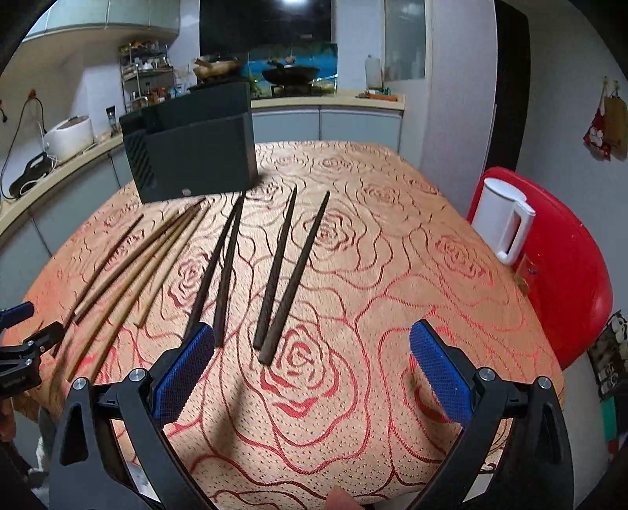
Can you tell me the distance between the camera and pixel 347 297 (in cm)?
18.5

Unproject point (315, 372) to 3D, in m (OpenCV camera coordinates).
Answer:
(0.002, 0.071, 0.137)

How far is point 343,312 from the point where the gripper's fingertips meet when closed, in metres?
0.050

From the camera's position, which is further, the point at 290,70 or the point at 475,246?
the point at 290,70

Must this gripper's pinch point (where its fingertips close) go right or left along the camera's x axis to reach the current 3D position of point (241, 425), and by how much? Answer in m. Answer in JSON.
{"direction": "left", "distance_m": 0.041}

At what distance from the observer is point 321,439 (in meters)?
0.104

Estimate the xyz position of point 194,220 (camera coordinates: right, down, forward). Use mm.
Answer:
(-149, -47, 280)

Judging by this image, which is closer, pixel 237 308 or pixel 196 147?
pixel 237 308

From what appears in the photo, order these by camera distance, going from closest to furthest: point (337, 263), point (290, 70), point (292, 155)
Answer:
point (337, 263) → point (292, 155) → point (290, 70)

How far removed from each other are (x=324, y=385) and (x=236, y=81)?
1.466 m

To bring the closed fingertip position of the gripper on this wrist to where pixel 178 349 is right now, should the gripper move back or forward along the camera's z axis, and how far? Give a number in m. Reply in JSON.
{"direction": "back", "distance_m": 0.045}

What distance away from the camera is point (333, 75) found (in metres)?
1.243

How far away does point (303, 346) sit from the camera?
0.500 feet

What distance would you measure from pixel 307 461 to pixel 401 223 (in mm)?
253

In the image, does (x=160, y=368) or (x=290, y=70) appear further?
(x=290, y=70)

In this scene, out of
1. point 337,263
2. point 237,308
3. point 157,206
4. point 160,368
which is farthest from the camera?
point 157,206

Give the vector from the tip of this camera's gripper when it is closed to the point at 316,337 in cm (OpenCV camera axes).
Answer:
(0.2, 1.7, 2.8)

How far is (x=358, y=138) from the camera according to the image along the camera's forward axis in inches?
40.50

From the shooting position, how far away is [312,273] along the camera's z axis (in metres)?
0.206

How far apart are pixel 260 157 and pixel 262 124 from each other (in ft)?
2.235

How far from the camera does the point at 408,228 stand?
260mm

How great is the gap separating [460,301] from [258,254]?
0.189 m

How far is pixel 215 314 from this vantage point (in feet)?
0.548

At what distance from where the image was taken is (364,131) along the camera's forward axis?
1.002 m

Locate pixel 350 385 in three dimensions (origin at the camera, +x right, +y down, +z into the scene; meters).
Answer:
(0.023, 0.077, 0.130)

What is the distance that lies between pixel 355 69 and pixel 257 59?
2.118 ft

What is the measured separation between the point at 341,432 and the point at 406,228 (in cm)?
21.9
